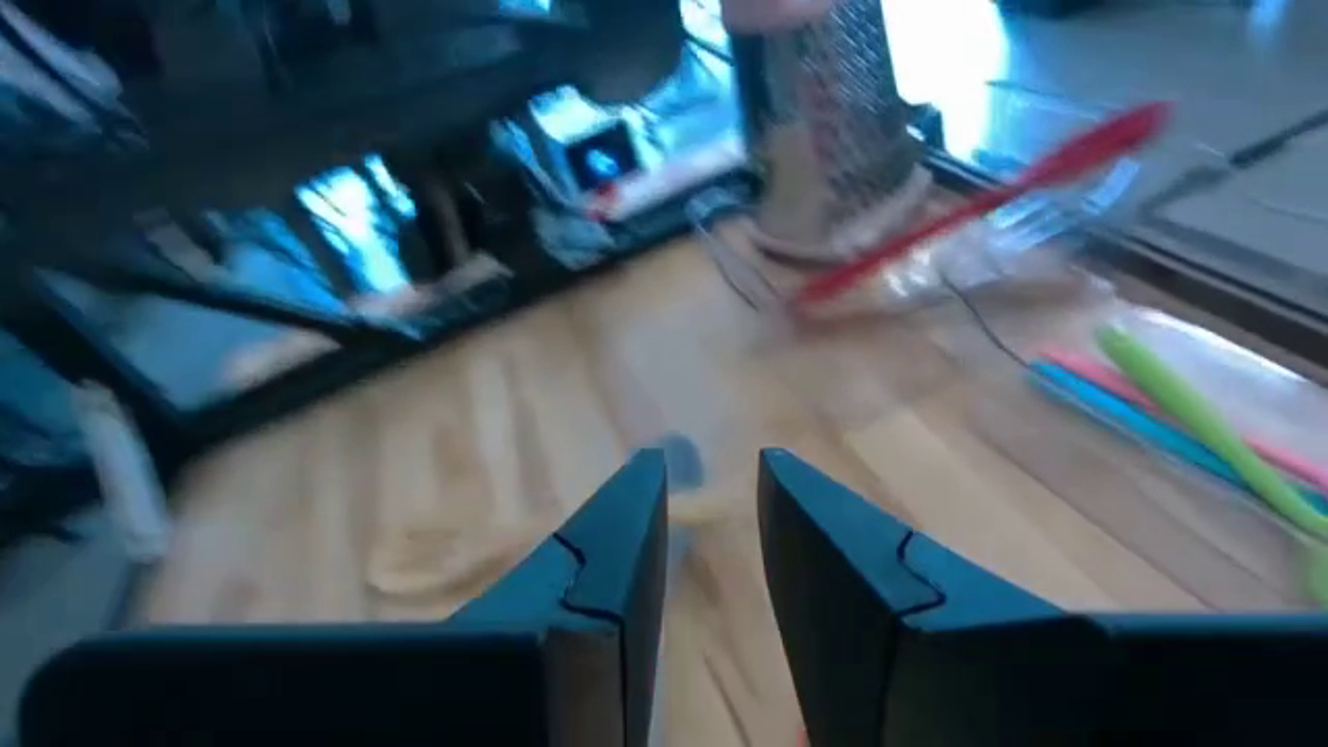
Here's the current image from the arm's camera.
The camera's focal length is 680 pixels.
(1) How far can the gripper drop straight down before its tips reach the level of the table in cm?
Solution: 23.4
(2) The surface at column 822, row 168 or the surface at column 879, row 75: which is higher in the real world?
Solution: surface at column 879, row 75
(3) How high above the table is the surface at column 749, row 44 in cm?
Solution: 17.9
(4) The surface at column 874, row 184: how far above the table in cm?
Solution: 5.3
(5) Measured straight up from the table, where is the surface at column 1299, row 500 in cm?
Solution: 1.5
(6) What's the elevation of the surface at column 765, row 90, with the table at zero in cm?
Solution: 14.6
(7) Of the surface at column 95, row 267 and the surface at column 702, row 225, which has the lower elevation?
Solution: surface at column 702, row 225
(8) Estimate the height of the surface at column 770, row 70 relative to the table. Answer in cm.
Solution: 16.1
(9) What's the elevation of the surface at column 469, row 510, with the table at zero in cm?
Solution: 0.0
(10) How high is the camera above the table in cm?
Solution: 31.8
